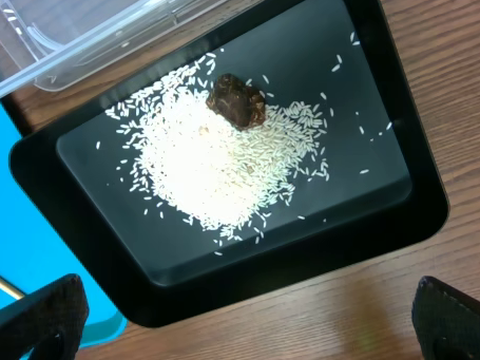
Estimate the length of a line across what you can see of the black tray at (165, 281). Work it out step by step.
True span ≈ 19.5 cm
Opposite edges: (182, 48), (266, 292)
Span in pixels = √((266 - 182)² + (292 - 48)²) = 258 px
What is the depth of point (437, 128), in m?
0.247
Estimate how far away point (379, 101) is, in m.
0.242
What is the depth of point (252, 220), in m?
0.289
